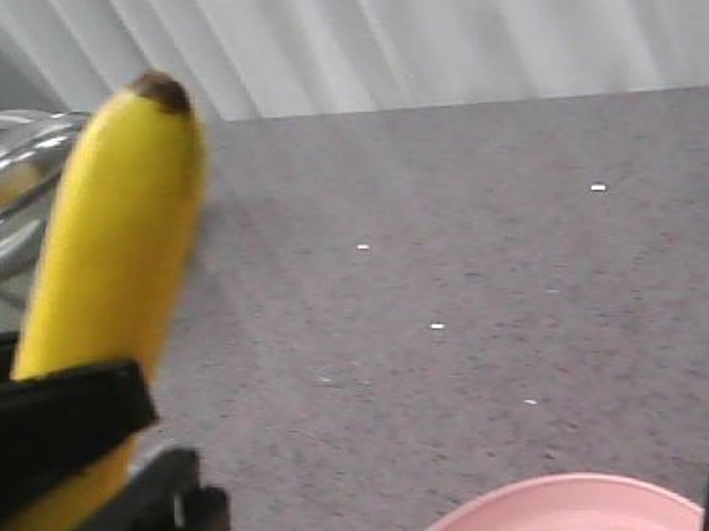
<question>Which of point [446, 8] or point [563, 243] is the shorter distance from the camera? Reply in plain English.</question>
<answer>Weighing point [446, 8] against point [563, 243] for camera distance, the nearer is point [563, 243].</answer>
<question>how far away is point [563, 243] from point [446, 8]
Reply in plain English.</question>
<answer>The distance separating point [446, 8] and point [563, 243] is roughly 11.8 inches.</answer>
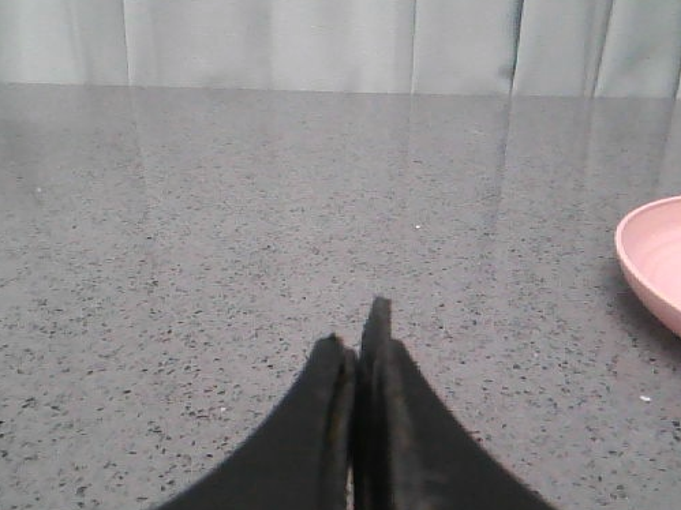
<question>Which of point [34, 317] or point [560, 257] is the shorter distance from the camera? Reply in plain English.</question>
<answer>Weighing point [34, 317] against point [560, 257] for camera distance, the nearer is point [34, 317].</answer>
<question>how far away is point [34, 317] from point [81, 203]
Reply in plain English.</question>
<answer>The distance separating point [81, 203] and point [34, 317] is roughly 5.6 inches.</answer>
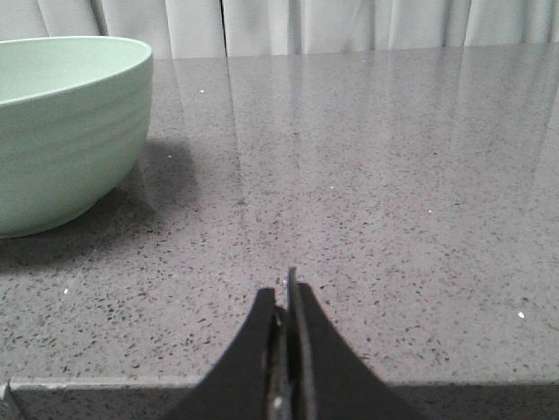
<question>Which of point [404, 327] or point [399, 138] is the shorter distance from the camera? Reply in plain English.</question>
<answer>Weighing point [404, 327] against point [399, 138] for camera distance, the nearer is point [404, 327].</answer>
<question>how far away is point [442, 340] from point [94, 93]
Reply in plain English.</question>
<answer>The distance separating point [94, 93] and point [442, 340] is roughly 8.0 inches.</answer>
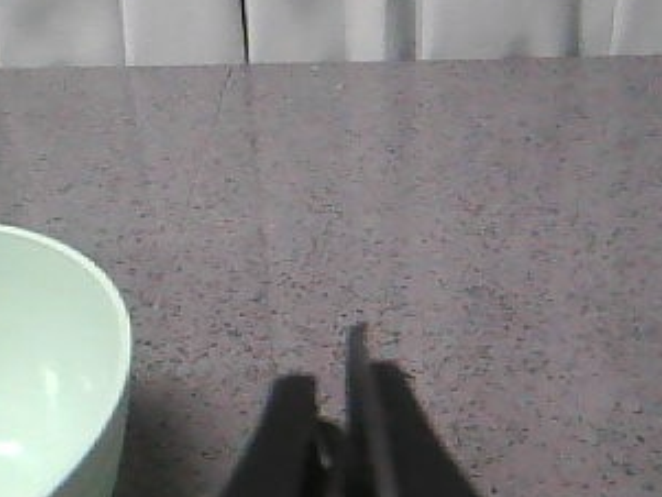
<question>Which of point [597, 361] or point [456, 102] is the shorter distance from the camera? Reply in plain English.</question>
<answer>Weighing point [597, 361] against point [456, 102] for camera distance, the nearer is point [597, 361].</answer>
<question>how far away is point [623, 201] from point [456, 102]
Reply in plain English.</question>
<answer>The distance separating point [456, 102] and point [623, 201] is roughly 6.2 inches.</answer>
